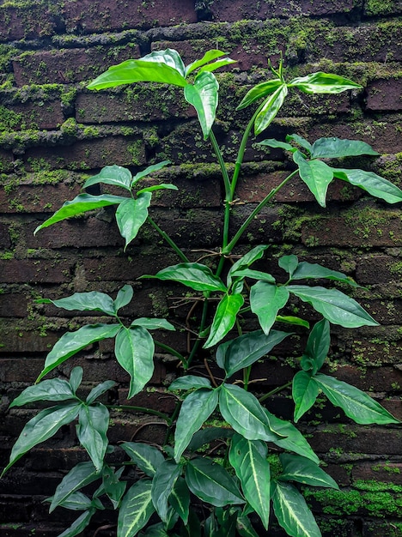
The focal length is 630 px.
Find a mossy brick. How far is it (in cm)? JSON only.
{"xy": [68, 64], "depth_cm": 117.3}
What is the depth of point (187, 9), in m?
1.153
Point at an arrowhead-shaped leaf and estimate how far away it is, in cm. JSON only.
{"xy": [334, 305], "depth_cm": 95.1}
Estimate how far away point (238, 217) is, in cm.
115.5
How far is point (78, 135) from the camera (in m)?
1.166
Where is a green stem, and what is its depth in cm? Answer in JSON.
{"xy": [255, 214], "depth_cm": 103.6}
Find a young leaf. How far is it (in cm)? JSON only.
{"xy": [252, 473], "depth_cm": 90.4}
